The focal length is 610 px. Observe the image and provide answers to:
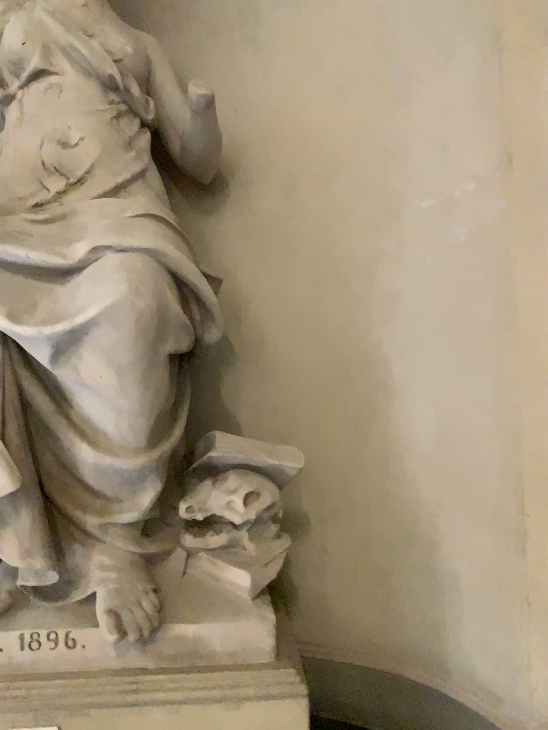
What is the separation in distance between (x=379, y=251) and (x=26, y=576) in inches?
72.9

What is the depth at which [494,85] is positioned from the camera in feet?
7.03

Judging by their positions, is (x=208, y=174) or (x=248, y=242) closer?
(x=208, y=174)

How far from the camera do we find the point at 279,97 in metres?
2.97

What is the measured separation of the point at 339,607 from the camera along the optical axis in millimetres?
2648

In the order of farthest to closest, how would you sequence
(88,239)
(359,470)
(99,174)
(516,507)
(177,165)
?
(177,165), (359,470), (99,174), (516,507), (88,239)

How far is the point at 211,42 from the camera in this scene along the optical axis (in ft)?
10.1

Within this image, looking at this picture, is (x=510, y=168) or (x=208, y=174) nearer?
(x=510, y=168)

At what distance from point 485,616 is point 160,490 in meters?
1.25

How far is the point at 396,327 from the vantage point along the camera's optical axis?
2576mm

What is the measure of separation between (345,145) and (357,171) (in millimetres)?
146

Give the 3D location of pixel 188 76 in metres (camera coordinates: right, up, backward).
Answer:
(-0.45, 1.48, -3.13)

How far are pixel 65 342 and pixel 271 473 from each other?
92 cm

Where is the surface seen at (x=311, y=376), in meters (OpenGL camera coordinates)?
(0.17, -0.06, -2.80)

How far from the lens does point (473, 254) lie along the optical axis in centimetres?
224

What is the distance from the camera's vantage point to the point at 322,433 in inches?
109

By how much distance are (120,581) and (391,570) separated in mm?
1153

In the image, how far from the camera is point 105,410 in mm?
1821

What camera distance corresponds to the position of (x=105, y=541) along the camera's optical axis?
6.52 feet

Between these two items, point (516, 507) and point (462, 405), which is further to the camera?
point (462, 405)

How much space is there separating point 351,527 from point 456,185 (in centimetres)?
148

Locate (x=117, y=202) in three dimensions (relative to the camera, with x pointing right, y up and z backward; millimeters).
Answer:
(-558, 567, -2145)

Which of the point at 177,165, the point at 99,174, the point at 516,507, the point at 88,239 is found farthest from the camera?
the point at 177,165
